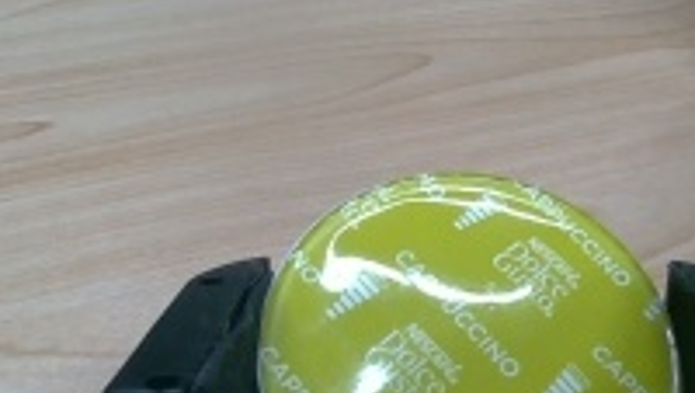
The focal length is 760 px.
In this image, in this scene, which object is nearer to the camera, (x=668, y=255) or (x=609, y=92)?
(x=668, y=255)

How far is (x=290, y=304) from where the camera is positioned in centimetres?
9.0

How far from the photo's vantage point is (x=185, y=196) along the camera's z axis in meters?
0.175

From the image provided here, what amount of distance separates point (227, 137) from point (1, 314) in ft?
0.215

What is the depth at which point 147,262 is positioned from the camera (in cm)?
16.2

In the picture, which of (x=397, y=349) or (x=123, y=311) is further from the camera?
(x=123, y=311)

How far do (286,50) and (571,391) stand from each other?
0.490 ft

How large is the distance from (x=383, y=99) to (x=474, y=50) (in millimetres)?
34

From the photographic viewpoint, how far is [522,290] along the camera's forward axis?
87mm

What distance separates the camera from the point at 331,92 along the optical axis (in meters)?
0.201

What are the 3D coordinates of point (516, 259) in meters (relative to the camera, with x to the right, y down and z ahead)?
(0.020, 0.008, 0.089)

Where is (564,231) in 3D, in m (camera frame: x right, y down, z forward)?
(0.026, 0.004, 0.090)

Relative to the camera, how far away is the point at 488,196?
9.3 centimetres

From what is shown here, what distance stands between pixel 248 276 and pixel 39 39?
0.485 feet

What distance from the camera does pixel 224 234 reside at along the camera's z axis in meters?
0.168

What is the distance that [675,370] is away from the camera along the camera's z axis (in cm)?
8.5

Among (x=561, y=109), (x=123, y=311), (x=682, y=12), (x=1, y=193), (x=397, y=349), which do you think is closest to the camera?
(x=397, y=349)
